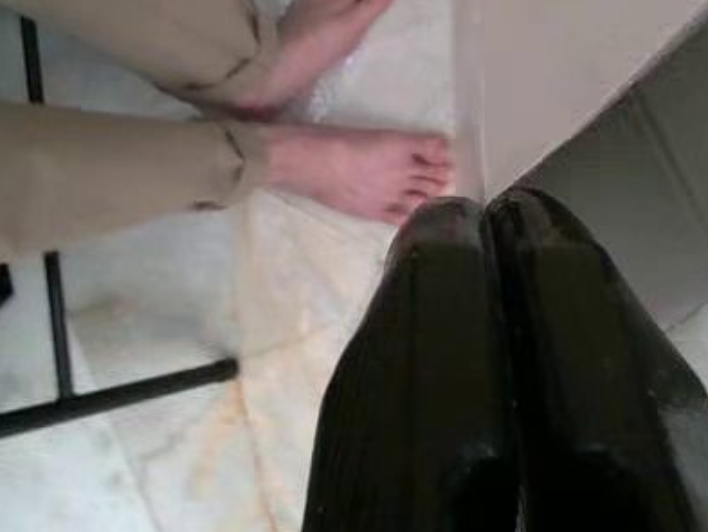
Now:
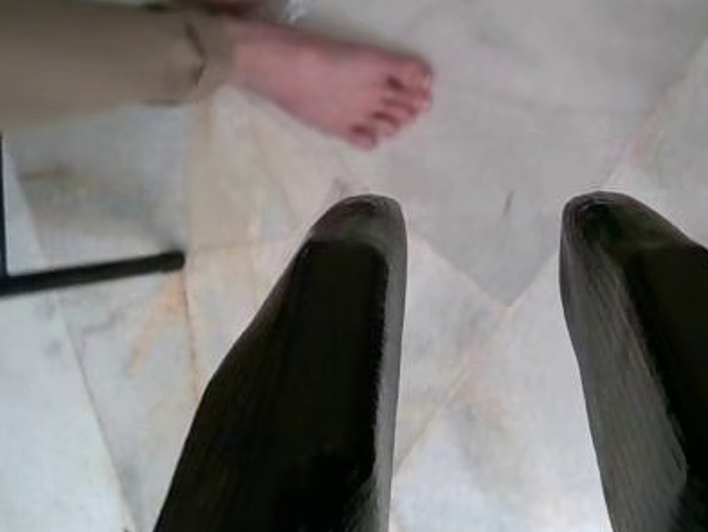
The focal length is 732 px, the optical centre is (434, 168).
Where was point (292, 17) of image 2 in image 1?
[316, 117]
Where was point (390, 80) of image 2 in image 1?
[415, 157]
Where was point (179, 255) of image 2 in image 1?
[233, 363]
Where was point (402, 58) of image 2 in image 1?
[423, 136]
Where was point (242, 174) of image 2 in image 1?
[285, 272]
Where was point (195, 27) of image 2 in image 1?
[232, 132]
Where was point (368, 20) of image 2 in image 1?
[386, 108]
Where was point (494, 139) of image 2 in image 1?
hidden
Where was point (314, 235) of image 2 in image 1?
on the gripper
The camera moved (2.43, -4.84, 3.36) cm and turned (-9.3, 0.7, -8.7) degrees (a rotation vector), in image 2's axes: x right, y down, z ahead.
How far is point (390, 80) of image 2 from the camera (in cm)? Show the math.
Match in image 1: (415, 157)
Lens distortion: small
Without the rotation = (415, 157) rotated by (9.3, -0.7, 8.7) degrees = (417, 34)
Parallax in y = 34 − 80 = -46 px
Pixels from centre = 34 − 168 = -134 px
Depth = (focal length × move down − pixels from centre × move ahead) / parallax = (732 × (-4.84) − (-134) × 3.36) / (-46) = (-3542.88 − (-450.24)) / (-46) = -3092.64 / (-46) = 67.2 cm
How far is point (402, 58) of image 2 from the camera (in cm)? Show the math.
Match in image 1: (423, 136)
Lens distortion: small
Without the rotation = (423, 136) rotated by (9.3, -0.7, 8.7) degrees = (428, 13)
Parallax in y = 13 − 58 = -45 px
Pixels from centre = 13 − 168 = -155 px
Depth = (focal length × move down − pixels from centre × move ahead) / parallax = (732 × (-4.84) − (-155) × 3.36) / (-45) = (-3542.88 − (-520.8)) / (-45) = -3022.08 / (-45) = 67.2 cm
